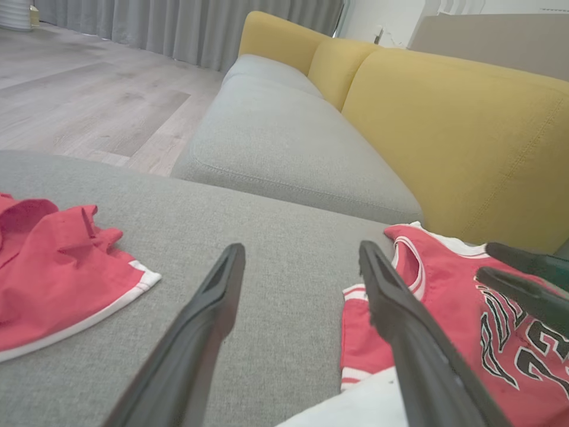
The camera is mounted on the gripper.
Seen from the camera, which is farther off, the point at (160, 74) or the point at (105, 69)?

the point at (160, 74)

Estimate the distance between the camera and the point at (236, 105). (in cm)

84.1 cm

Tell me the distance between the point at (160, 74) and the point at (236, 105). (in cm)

200.5 cm

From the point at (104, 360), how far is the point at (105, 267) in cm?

7.2 cm

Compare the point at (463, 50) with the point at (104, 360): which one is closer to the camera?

the point at (104, 360)

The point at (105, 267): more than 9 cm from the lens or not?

yes

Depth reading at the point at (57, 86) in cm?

157.5 cm

